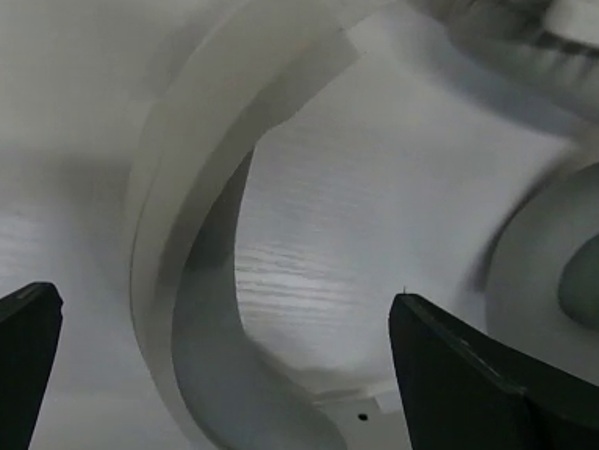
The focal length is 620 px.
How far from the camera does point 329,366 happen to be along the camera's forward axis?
0.25 meters

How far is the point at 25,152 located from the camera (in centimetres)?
17.5

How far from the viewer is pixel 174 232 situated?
0.432 feet

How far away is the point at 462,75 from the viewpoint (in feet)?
0.74

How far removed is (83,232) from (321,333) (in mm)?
102

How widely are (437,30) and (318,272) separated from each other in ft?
0.31

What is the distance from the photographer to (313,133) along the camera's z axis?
21.1 centimetres

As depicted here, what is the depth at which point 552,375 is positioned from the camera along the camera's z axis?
0.302ft

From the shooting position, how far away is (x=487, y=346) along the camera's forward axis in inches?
4.11

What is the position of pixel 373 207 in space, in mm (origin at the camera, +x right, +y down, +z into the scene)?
(27, -7, 231)

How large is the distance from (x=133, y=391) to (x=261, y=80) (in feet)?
0.47

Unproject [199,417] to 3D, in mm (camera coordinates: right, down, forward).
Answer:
(-29, 56, 174)

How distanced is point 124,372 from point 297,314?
6.8 centimetres

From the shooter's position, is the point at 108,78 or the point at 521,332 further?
the point at 521,332

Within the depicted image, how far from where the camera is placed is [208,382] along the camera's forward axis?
0.18m

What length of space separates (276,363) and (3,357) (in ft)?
0.45

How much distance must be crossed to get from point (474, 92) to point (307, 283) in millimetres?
93

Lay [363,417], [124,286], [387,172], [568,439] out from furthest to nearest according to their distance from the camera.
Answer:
1. [363,417]
2. [387,172]
3. [124,286]
4. [568,439]

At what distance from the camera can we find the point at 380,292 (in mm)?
248

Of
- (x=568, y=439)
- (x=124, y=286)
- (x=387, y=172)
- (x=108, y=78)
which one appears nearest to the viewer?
(x=568, y=439)

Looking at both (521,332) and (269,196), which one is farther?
(521,332)

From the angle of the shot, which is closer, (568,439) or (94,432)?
(568,439)

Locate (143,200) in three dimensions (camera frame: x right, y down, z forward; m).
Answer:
(-0.036, -0.006, 0.138)
